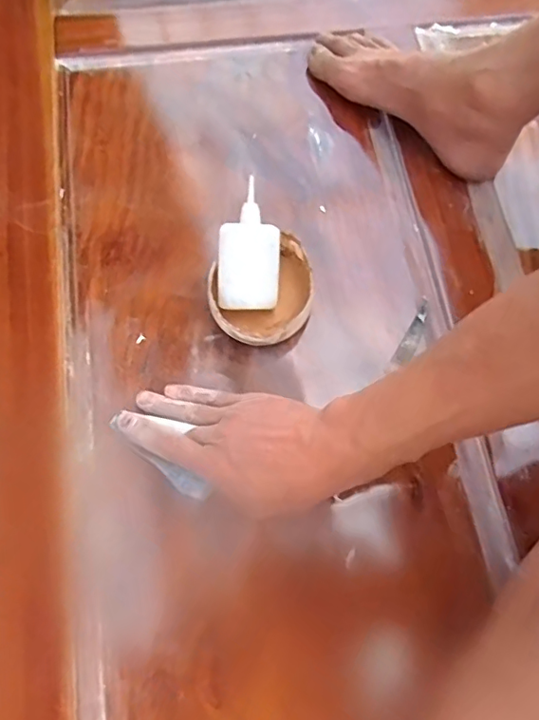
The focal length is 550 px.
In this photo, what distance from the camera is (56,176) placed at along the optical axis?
565mm

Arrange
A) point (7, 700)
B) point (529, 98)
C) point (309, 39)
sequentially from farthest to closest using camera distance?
1. point (309, 39)
2. point (529, 98)
3. point (7, 700)

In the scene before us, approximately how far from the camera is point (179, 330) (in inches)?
19.52

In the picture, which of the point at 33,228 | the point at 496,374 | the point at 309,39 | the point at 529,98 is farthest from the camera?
the point at 309,39

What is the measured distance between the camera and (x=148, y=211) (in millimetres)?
545

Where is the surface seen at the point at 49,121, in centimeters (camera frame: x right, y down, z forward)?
(-23.7, -25.8, 59.6)

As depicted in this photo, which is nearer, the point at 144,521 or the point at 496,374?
the point at 496,374

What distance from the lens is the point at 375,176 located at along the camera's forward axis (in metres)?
0.567

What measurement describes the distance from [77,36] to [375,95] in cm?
36.4

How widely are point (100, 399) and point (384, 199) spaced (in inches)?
13.27

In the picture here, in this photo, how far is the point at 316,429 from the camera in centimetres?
38.6

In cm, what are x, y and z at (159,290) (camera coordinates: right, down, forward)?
(-10.1, -6.4, 51.0)

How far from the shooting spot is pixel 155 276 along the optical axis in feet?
1.690

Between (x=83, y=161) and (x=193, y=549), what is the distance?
40.2cm

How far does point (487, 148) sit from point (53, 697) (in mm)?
592

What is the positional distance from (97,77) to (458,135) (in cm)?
39.8

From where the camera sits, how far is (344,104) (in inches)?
23.95

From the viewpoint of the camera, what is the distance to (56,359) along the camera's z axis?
0.486m

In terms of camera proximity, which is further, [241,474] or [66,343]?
[66,343]

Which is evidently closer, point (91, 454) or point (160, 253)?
point (91, 454)

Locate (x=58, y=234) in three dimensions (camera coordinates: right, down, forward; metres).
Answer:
(-0.204, -0.121, 0.533)

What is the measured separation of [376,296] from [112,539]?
0.309 meters

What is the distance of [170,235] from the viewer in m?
0.533
